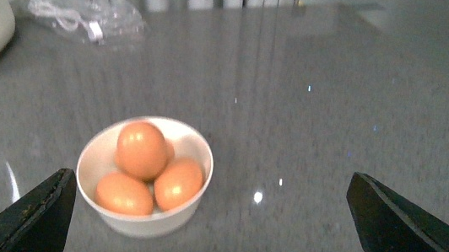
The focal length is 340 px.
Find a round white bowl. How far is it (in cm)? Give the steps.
Position in the image: (95, 163)
Edges: (114, 230), (169, 119)
Apparent size = sqrt((169 - 114)^2 + (230 - 119)^2) = 124 px
True size: about 11.6 cm
Depth = focal length * true size / apparent size = 340 * 11.6 / 124 = 31.8 cm
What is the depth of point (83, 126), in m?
0.414
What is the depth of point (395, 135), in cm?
39.7
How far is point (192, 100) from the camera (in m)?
0.456
